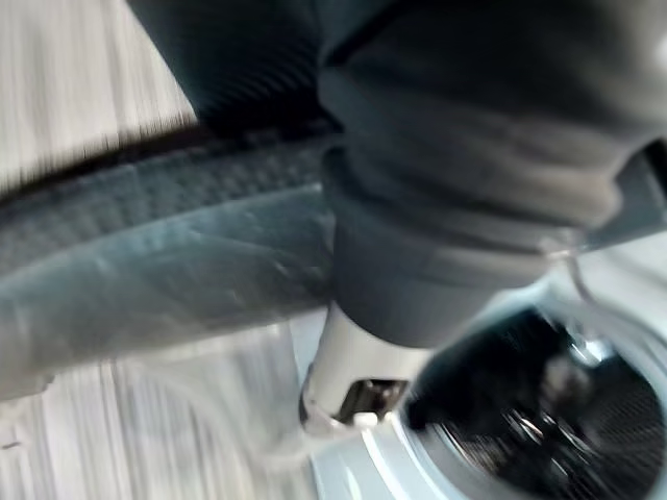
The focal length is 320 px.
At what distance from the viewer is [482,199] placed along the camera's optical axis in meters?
0.063

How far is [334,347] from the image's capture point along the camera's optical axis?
0.111 m

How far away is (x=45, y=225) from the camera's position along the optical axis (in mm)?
155

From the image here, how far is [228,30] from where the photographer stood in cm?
8.3

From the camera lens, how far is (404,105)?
0.062m

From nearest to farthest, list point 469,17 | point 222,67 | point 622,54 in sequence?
point 469,17 → point 622,54 → point 222,67

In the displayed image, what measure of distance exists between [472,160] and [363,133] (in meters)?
0.024

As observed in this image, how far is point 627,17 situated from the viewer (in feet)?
0.224

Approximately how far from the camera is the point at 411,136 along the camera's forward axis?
0.215ft

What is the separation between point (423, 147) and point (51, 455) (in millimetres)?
554

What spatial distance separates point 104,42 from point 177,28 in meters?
0.571

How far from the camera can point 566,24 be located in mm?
70

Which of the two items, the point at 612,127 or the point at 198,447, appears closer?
the point at 612,127

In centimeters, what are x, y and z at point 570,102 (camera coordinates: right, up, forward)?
(4.0, 2.9, 5.7)

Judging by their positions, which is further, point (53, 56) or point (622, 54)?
point (53, 56)

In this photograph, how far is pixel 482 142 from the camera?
0.062 m

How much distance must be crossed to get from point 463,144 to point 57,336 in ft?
0.778

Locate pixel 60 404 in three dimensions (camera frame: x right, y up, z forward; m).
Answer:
(-0.350, -0.170, 0.405)

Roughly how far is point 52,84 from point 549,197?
2.107 feet

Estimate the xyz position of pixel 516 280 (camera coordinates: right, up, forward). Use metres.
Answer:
(0.040, -0.003, 0.074)

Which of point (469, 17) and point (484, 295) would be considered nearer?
point (469, 17)

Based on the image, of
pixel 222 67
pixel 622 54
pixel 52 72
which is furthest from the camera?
pixel 52 72
